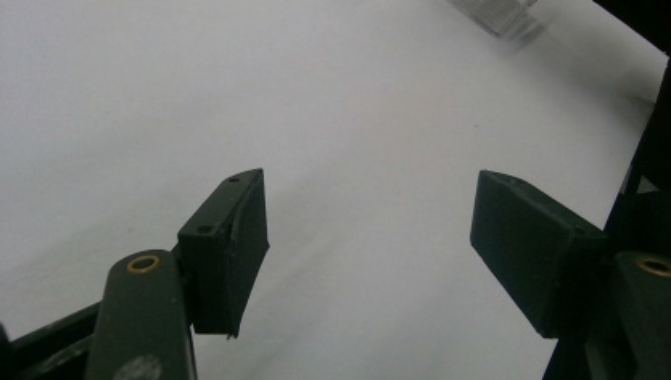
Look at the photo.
the point at (332, 266) range from camera (cm) = 17
depth reading for the point at (201, 234) (cm) = 7
distance the point at (655, 279) to the point at (201, 234) (cm) = 9
the point at (655, 279) range from camera (cm) = 6
